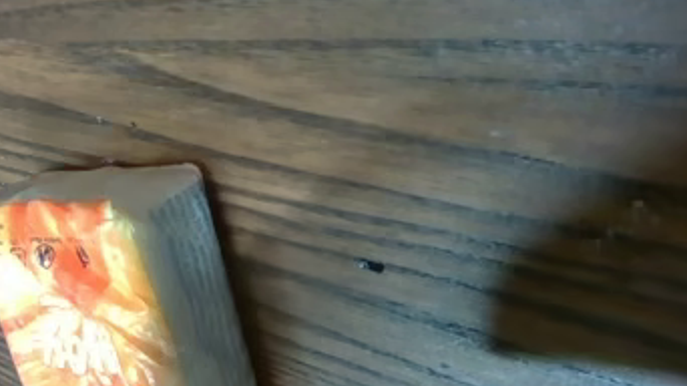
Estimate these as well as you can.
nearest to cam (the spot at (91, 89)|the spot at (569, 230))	The spot at (569, 230)
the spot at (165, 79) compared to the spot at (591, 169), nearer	The spot at (591, 169)
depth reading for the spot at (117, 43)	120 millimeters
